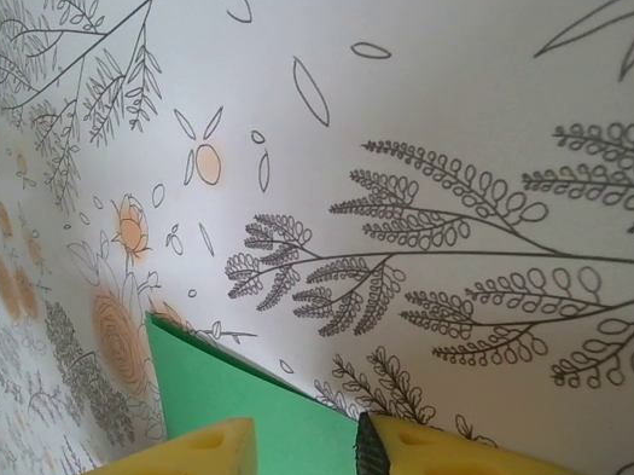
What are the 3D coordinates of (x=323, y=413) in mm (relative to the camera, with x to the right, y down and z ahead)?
(1, 38, 100)

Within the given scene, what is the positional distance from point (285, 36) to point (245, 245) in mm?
44

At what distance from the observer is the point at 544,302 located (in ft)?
0.208

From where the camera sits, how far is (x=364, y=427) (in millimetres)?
89

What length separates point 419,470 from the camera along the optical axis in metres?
0.067

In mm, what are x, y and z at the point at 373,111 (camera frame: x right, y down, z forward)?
(9, -19, 74)

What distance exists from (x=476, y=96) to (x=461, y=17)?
1.0cm

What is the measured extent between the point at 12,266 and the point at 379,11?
0.250 meters

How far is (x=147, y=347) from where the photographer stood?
0.154m

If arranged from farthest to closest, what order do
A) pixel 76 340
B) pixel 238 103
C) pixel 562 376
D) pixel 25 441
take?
pixel 25 441, pixel 76 340, pixel 238 103, pixel 562 376

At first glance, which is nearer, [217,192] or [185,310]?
[217,192]

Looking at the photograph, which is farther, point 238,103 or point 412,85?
point 238,103

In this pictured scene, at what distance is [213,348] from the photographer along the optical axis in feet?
0.410

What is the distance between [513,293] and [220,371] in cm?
8.3

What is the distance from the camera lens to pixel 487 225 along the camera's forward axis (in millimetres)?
66

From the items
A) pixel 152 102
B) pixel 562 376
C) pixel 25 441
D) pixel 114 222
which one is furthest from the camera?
pixel 25 441

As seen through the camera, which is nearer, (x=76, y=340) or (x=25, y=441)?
(x=76, y=340)

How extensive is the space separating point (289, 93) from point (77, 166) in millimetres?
103

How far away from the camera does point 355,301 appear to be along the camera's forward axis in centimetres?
8.6

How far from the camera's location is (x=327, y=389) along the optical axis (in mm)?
97

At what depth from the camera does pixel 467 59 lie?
0.063 m

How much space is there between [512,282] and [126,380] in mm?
154

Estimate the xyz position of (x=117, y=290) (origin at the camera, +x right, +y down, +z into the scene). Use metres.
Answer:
(-0.068, 0.018, 0.158)
